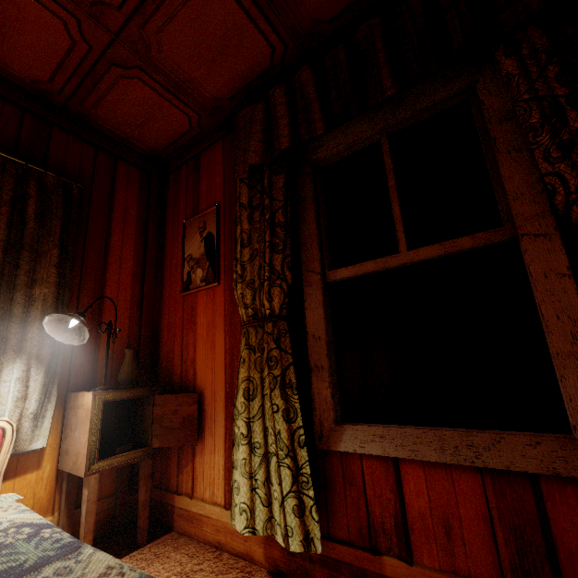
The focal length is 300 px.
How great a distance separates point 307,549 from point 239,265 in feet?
4.54

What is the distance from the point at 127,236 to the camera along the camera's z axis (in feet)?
8.05

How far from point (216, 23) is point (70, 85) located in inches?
44.2

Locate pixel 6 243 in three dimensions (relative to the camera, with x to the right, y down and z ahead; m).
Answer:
(-1.65, -0.27, 1.72)

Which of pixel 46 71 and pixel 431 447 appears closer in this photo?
pixel 431 447

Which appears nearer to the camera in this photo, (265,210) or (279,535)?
(279,535)

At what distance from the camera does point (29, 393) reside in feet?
5.43

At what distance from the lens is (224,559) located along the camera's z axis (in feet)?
5.24

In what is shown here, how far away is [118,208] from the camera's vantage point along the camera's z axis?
2.43m

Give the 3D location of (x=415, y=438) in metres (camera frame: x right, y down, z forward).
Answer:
(0.51, 0.60, 1.20)

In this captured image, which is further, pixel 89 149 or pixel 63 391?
pixel 89 149

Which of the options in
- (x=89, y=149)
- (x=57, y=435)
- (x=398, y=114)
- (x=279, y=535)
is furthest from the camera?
(x=89, y=149)

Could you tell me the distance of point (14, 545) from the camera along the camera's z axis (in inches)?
35.3

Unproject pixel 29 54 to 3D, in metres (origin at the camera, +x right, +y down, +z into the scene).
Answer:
(-1.60, -1.44, 1.80)

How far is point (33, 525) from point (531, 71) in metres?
2.37

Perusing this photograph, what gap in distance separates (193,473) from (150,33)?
2.71m

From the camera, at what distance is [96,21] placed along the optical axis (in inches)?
65.2

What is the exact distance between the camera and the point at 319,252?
5.35 ft

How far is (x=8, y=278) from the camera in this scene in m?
1.72

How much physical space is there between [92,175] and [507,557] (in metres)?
3.18

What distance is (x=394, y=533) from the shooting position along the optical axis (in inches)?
47.4

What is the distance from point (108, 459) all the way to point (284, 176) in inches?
75.2

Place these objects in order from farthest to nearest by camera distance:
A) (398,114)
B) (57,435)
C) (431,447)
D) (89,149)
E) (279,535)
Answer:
(89,149) > (57,435) > (398,114) > (279,535) > (431,447)
